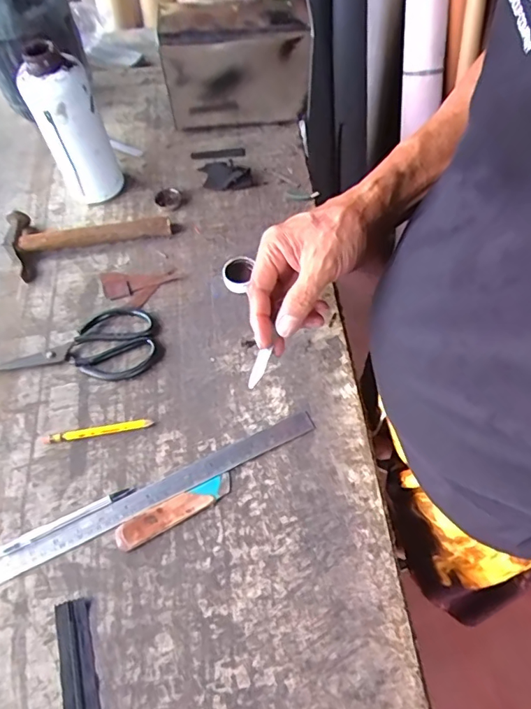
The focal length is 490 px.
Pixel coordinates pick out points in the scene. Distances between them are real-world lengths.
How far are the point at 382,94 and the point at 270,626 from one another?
1.593 metres

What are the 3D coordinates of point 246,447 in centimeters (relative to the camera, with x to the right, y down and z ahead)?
(-2.2, 10.7, 56.0)

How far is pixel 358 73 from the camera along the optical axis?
56.89 inches

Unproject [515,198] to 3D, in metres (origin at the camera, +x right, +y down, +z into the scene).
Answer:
(0.128, -0.080, 0.249)

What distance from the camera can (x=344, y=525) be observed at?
51.4 centimetres

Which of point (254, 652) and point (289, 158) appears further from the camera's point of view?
point (289, 158)

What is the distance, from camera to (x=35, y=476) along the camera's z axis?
0.558 m

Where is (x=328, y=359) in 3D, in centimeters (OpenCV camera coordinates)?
(8.0, 0.6, 61.6)

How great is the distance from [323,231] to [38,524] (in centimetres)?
43.1

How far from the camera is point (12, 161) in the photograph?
818 mm

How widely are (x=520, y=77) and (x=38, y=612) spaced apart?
58.1 centimetres

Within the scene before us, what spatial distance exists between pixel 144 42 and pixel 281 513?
3.520 feet

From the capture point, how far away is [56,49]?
590 millimetres

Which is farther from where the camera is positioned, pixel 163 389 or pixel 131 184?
pixel 131 184

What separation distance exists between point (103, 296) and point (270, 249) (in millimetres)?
381

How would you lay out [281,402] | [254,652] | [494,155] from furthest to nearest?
[281,402] > [254,652] > [494,155]

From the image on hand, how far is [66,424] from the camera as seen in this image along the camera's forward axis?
0.588 meters

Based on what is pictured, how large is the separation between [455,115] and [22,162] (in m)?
0.722

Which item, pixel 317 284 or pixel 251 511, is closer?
pixel 317 284

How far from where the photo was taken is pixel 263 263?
1.241 feet

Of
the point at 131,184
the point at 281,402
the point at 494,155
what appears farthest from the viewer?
the point at 131,184

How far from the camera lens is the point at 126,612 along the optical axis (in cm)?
48.4

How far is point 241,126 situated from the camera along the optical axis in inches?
33.71
